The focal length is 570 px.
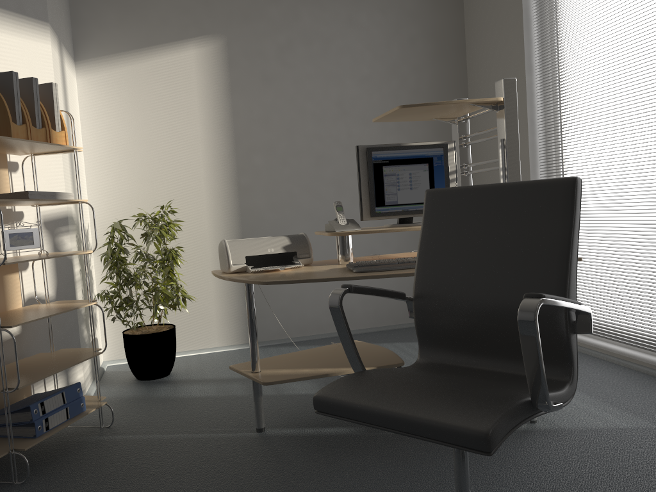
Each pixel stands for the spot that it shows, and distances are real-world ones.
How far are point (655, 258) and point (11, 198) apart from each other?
3.31m

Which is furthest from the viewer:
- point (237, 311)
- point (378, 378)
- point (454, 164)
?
point (237, 311)

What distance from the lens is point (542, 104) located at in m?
3.97

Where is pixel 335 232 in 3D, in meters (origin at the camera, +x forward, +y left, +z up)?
(2.77, -0.04, 0.07)

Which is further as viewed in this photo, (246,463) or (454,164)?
(454,164)

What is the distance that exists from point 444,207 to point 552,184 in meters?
0.34

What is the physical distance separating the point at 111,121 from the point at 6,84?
163 centimetres

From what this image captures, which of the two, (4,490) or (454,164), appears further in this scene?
(454,164)

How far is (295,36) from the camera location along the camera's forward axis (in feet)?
14.1

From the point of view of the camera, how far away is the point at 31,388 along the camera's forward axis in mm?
2884

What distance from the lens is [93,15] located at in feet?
12.9

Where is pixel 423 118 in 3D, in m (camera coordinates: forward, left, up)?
(3.07, -0.51, 0.69)

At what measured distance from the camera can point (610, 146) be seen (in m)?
3.46

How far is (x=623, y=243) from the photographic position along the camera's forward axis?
135 inches

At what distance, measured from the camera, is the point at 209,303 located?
13.9 ft

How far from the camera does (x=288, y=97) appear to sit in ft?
14.2

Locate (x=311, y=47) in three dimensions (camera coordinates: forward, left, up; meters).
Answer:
(4.34, 0.13, 1.52)

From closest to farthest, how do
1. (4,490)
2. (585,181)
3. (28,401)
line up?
(4,490)
(28,401)
(585,181)

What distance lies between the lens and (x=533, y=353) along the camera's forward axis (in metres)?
1.23

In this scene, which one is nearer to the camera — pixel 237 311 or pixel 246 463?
pixel 246 463

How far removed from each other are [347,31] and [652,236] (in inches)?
103

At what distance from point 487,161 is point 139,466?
217cm

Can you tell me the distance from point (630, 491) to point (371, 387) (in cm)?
111
